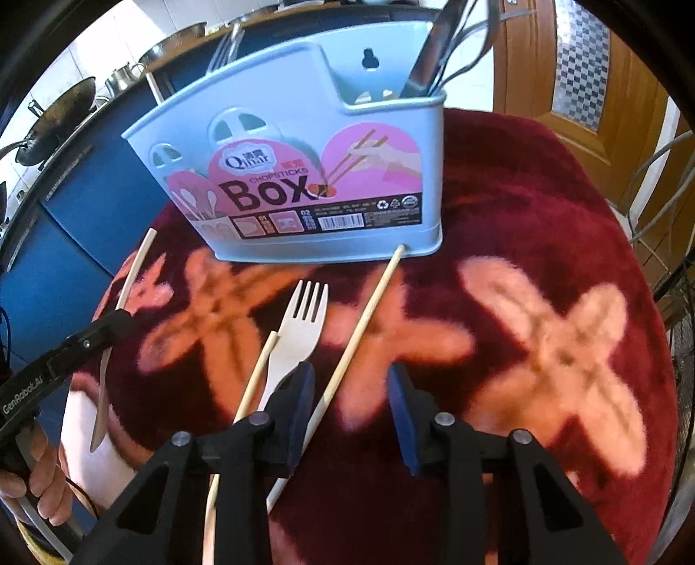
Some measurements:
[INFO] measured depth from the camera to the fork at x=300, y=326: 0.15 meters.
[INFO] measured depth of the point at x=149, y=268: 0.23 meters.
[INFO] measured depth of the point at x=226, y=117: 0.09 meters.
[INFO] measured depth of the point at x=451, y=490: 0.05 meters.
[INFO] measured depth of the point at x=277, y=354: 0.14 meters.
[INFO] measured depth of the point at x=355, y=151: 0.11 meters.
